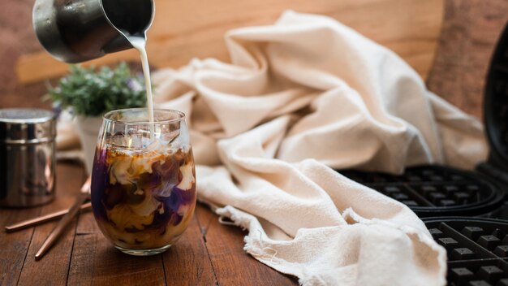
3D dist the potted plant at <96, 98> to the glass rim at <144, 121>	15.7 centimetres
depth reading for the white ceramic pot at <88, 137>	84.7 centimetres
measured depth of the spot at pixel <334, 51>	87.7 centimetres
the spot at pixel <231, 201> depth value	76.1 centimetres
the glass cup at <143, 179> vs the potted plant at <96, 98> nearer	the glass cup
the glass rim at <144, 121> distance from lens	69.8 centimetres
